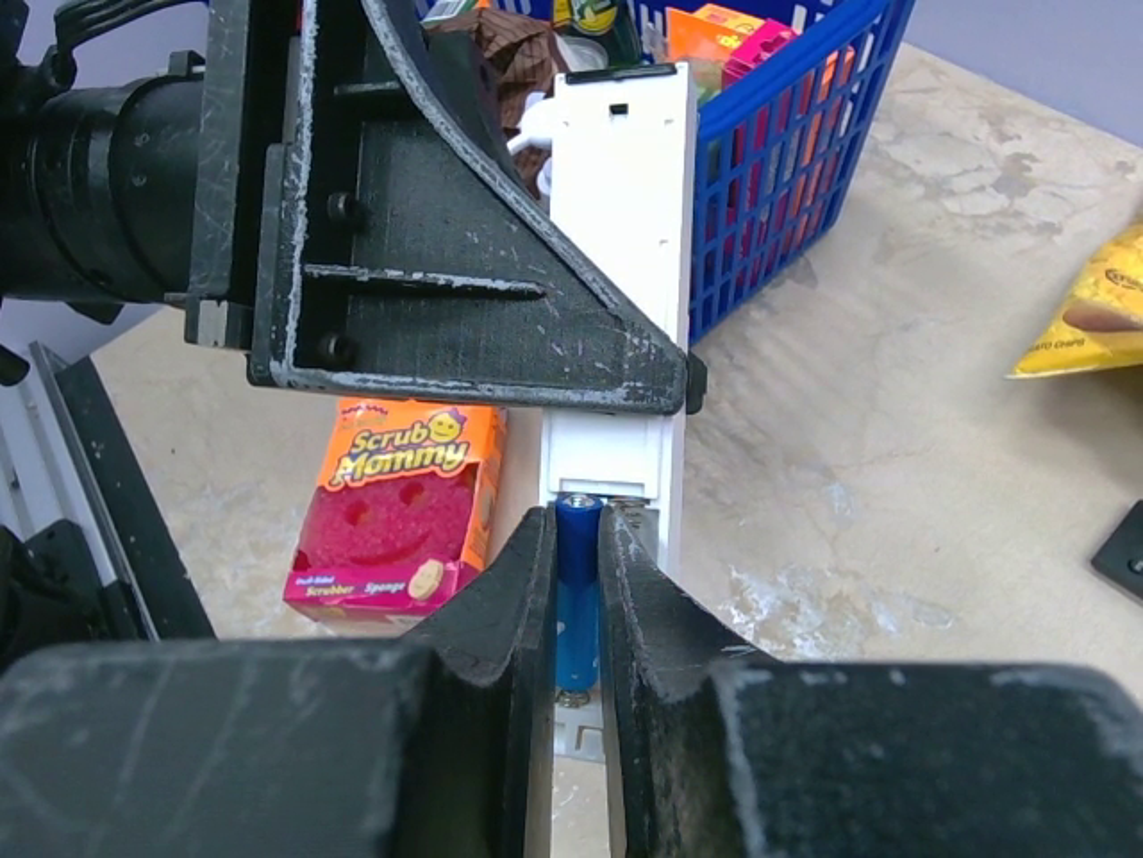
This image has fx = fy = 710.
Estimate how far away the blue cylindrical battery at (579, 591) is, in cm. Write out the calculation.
Physical size ≈ 4.3 cm
Edges: (579, 494), (579, 692)
Apparent size = 692 − 494 = 198 px
Distance = focal length × physical size ÷ apparent size = 710 × 4.3 ÷ 198 = 15.4 cm
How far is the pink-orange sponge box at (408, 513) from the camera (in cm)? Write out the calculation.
Physical size ≈ 10.8 cm
Edges: (312, 498), (488, 527)
Apparent size = √((488 − 312)² + (527 − 498)²) = 178 px
Distance = focal length × physical size ÷ apparent size = 710 × 10.8 ÷ 178 = 43.1 cm
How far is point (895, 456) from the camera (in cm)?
41.6
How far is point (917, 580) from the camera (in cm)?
37.9
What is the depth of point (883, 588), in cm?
38.0
